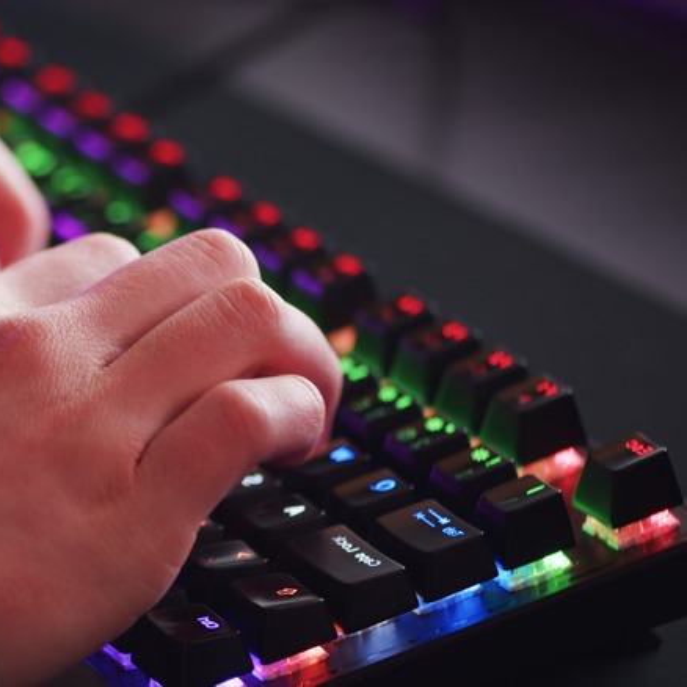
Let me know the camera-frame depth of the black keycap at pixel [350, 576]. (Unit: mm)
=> 410
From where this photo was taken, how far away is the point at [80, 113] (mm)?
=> 583
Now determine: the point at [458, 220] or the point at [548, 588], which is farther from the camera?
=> point at [458, 220]
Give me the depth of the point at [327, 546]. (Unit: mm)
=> 421
